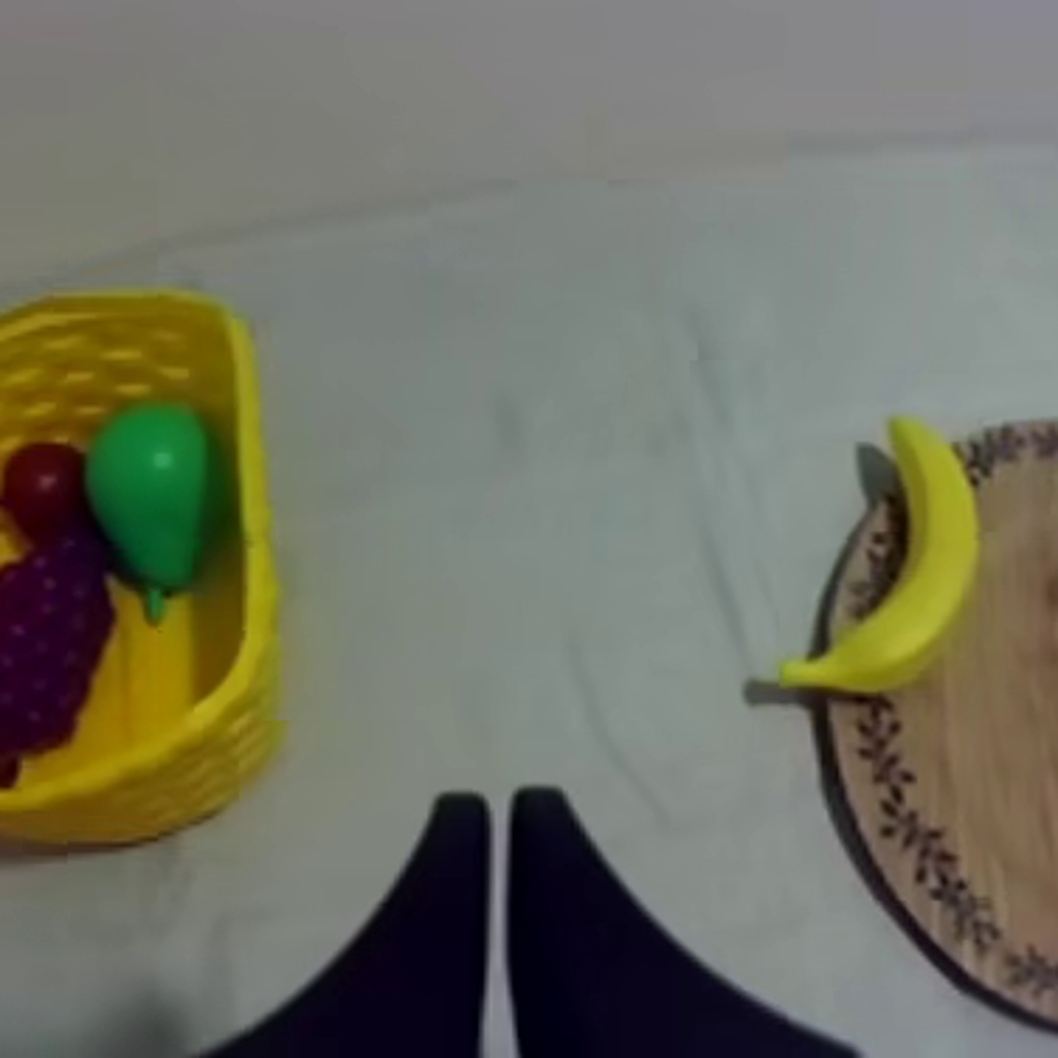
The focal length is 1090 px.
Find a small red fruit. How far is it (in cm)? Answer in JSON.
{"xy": [43, 485], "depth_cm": 49.3}
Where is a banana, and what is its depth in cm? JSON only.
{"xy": [915, 564], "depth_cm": 46.8}
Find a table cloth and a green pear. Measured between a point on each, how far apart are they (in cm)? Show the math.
Table cloth: at (513, 507), depth ~ 53.5 cm
Green pear: at (147, 491), depth ~ 47.5 cm
Gap in the image plane ~ 16.6 cm
Depth gap = 53.5 - 47.5 = 6.0 cm
Total distance = sqrt(gap in the image plane**2 + depth gap**2) = sqrt(16.6**2 + 6.0**2) = 17.7 cm
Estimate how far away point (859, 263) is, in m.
0.608
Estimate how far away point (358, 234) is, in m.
0.650
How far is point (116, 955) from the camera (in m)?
0.437
